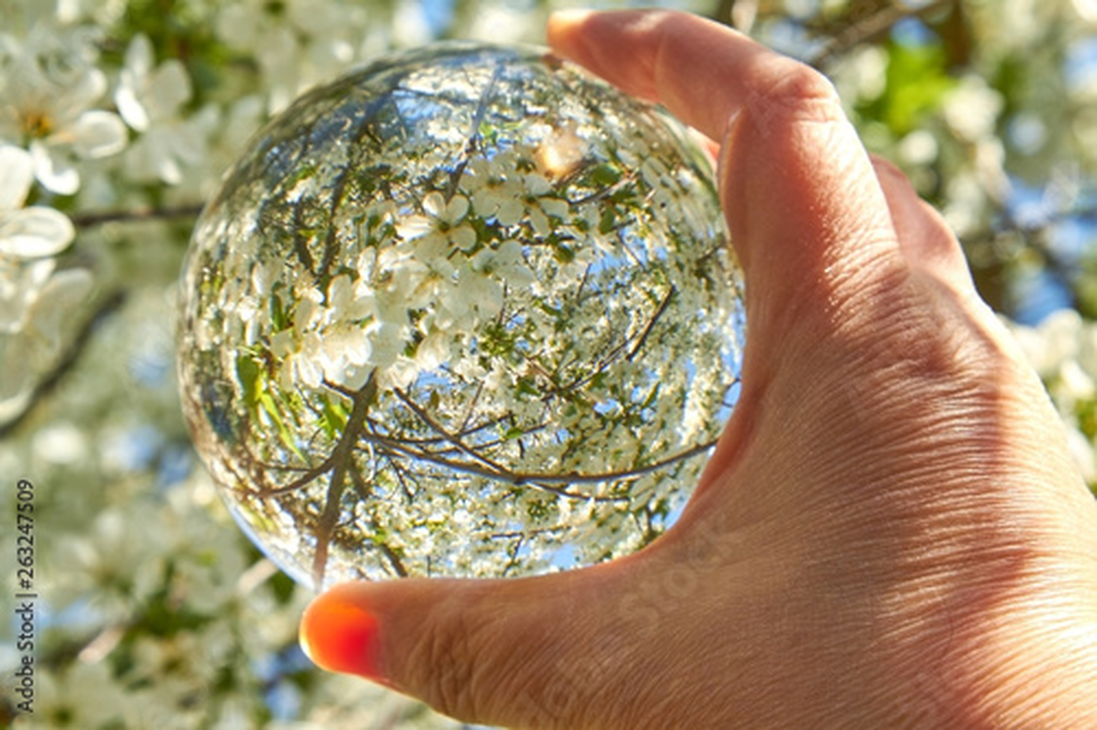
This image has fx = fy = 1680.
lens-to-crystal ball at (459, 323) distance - 239mm
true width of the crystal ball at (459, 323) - 85mm
